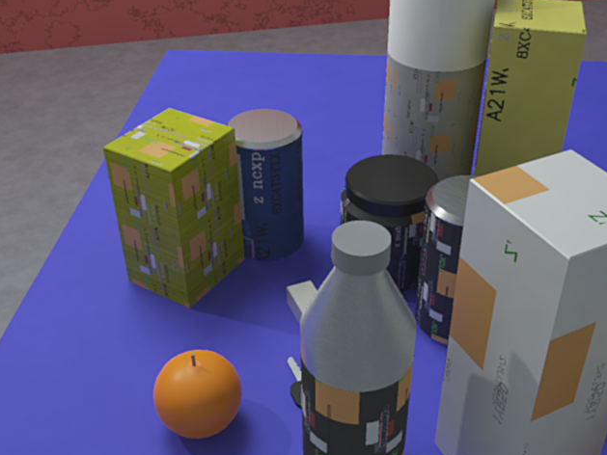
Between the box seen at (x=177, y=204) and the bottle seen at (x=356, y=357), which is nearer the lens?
bottle
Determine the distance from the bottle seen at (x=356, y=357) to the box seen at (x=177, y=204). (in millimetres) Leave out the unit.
234
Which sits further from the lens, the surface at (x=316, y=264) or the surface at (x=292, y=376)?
surface at (x=316, y=264)
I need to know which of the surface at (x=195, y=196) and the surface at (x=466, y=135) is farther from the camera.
surface at (x=466, y=135)
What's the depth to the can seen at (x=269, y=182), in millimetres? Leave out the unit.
633
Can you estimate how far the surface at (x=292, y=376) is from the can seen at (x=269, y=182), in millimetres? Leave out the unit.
162
